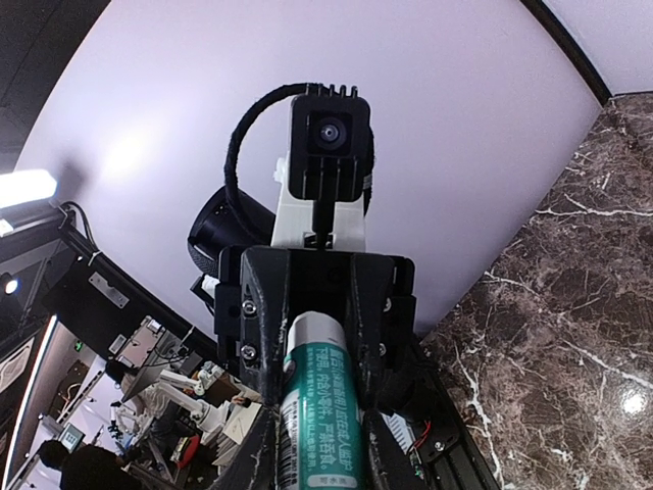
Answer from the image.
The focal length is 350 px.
Can you tell how much farther the camera is from the spot at pixel (593, 271) than from the spot at pixel (299, 175) in cm?
Answer:
Roughly 23.3 cm farther from the camera.
Can you tell how much farther the camera is from the spot at pixel (193, 432) than from the spot at pixel (582, 74) in cm?
Answer:
Roughly 188.7 cm farther from the camera.
Can you tell how much farther the camera is from the spot at pixel (124, 451) than from the spot at pixel (572, 181) in cm?
Answer:
Roughly 197.1 cm farther from the camera.
How far is the spot at pixel (552, 315) from where the picture was taken in cm?
Answer:
Somewhere near 41.8 cm.
Can you measure the spot at pixel (193, 432) to the spot at pixel (124, 451) in cm?
Answer:
They're about 84.9 cm apart.
